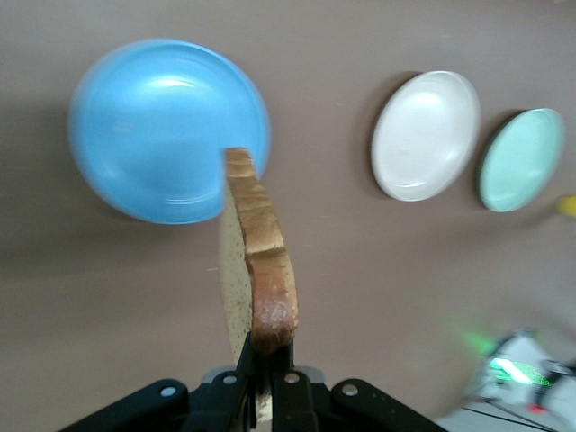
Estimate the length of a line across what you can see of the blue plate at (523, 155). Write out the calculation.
Real span ≈ 20.7 cm
Edge pixels: (488, 207), (555, 111)
Apparent span = √((555 - 488)² + (207 - 111)²) = 117 px
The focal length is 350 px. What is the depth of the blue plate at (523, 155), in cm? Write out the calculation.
Depth = focal length · real span / apparent span = 350 · 20.7 / 117 = 61.9 cm
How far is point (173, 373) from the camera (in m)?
0.54
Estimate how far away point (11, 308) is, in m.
0.40
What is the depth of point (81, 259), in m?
0.41
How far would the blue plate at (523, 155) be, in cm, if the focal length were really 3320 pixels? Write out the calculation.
Depth = focal length · real span / apparent span = 3320 · 20.7 / 117 = 587.4 cm
